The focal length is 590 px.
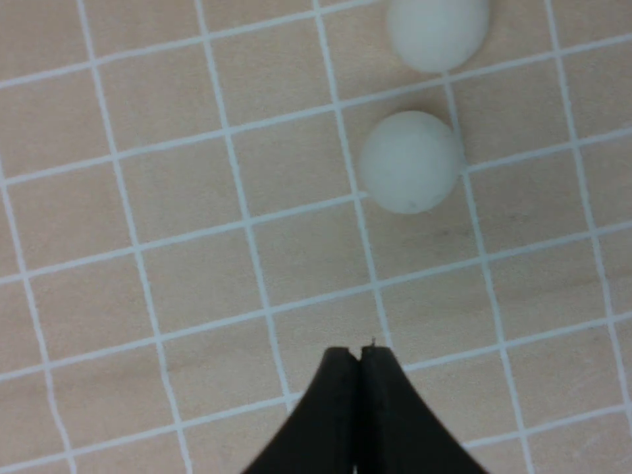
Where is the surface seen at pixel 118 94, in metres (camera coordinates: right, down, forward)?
(-0.082, -0.059, 0.253)

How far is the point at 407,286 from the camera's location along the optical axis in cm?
25.4

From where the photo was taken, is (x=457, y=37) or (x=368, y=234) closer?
(x=457, y=37)

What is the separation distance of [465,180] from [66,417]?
0.647 ft

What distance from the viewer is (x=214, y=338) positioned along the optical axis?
0.840ft

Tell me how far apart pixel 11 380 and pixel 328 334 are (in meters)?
0.14

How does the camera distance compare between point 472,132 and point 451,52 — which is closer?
point 451,52

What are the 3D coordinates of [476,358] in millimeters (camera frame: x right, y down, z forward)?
(70, 53, 255)

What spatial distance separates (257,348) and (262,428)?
0.114 ft

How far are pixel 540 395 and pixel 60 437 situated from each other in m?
0.21

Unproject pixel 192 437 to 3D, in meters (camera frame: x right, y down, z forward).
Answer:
(-0.053, 0.086, 0.258)

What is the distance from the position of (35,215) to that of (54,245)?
0.58 inches

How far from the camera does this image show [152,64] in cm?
25.2

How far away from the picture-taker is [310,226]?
0.25 meters

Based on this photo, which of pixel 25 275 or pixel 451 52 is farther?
pixel 25 275

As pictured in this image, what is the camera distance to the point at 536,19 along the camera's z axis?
0.25 metres

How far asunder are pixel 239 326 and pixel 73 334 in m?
0.07

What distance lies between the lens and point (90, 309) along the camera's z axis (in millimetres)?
256

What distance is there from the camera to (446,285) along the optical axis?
254 millimetres

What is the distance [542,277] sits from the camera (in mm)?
253

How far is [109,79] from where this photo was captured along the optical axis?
0.25 m
